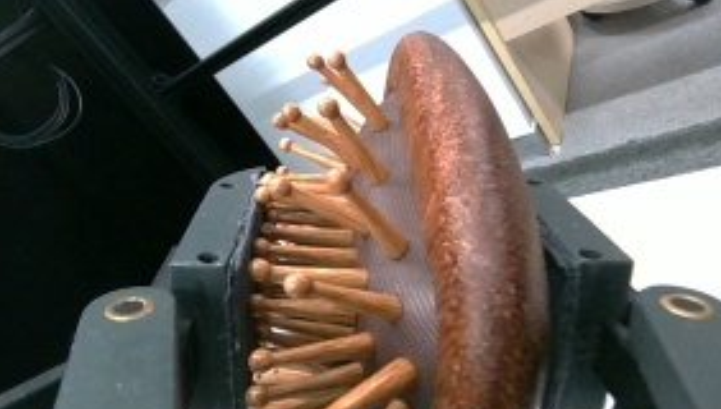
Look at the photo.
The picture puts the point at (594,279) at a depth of 3 inches.
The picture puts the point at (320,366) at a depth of 3 inches.
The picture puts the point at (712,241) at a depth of 12 inches.
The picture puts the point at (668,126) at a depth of 50 inches.
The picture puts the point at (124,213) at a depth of 55 inches.
